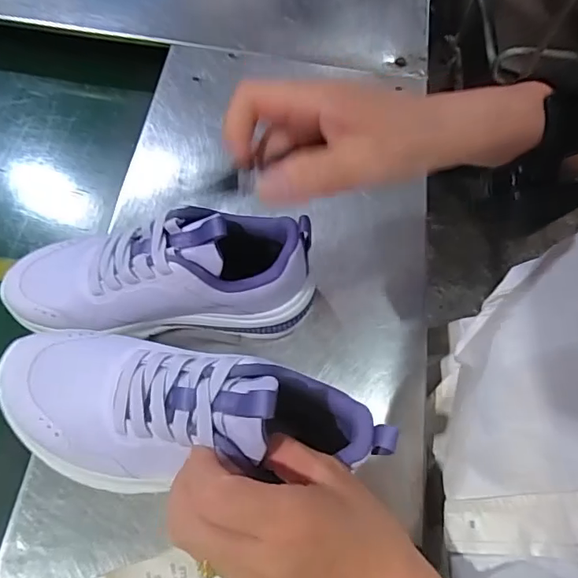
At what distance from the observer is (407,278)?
0.49m

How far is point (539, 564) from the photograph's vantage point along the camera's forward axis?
0.806 feet

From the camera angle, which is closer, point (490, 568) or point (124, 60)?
point (490, 568)

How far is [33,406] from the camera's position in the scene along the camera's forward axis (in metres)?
0.28

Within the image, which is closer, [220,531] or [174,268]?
[220,531]

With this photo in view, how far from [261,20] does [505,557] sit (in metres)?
0.54

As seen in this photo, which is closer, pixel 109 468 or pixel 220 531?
pixel 220 531

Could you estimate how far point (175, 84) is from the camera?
49.5 cm

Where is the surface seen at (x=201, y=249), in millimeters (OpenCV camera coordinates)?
(-54, -25, 310)

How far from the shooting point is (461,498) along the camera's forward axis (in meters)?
0.30

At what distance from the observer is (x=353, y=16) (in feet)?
1.86

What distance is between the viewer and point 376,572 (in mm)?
228

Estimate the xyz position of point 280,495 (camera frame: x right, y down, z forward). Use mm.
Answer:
(-4, 90, 219)

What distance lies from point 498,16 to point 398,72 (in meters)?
0.72

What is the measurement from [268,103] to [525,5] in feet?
3.52

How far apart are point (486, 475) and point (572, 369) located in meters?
0.09

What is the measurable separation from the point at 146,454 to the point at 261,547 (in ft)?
0.31

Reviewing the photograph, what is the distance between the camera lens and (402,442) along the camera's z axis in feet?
1.26

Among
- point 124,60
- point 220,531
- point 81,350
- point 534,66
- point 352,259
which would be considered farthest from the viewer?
point 534,66

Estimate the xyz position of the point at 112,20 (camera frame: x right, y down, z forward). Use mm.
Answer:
(-187, -284, 519)

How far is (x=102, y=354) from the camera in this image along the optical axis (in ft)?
0.95

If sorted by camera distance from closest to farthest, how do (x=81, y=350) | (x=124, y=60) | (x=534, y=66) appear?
(x=81, y=350) < (x=124, y=60) < (x=534, y=66)

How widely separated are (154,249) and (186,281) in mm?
29
